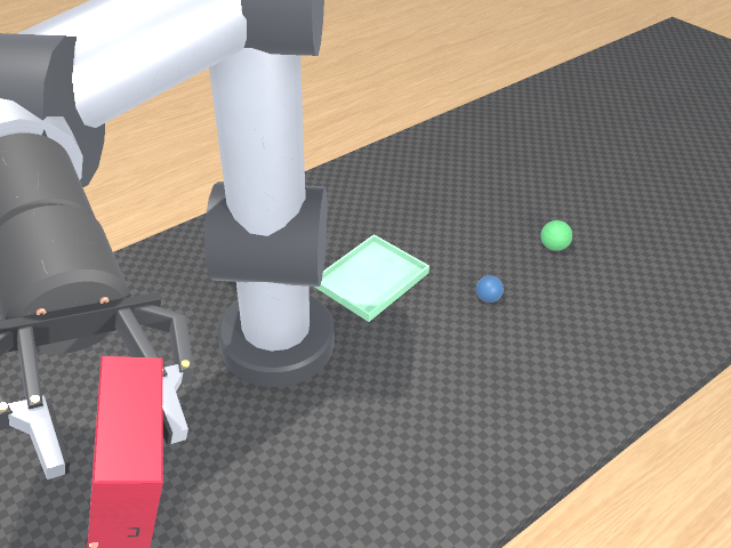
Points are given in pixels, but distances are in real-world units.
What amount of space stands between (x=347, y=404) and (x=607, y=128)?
0.755 m

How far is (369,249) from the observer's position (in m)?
1.053

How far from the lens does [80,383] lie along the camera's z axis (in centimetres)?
86.2

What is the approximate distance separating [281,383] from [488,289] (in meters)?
0.296

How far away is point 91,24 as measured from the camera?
0.511 m

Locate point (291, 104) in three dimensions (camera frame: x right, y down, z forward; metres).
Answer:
(-0.066, -0.152, 0.659)

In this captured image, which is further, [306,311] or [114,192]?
[114,192]

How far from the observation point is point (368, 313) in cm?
94.5

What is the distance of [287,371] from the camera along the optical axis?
2.781ft

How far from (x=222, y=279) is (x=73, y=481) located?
0.265 m

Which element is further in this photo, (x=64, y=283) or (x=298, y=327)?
(x=298, y=327)

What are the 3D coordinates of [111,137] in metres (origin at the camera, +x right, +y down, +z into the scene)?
(-0.937, -0.503, 2.673)

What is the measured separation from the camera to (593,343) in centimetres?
93.8

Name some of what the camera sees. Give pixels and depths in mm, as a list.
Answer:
- tray (371, 276): 1011 mm
- ball (489, 289): 962 mm
- box (127, 453): 312 mm

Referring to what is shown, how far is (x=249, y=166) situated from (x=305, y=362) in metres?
0.268

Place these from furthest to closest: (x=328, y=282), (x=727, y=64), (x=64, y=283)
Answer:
(x=727, y=64) → (x=328, y=282) → (x=64, y=283)

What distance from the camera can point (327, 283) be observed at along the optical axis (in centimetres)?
99.8

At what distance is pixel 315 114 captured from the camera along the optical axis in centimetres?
282.4
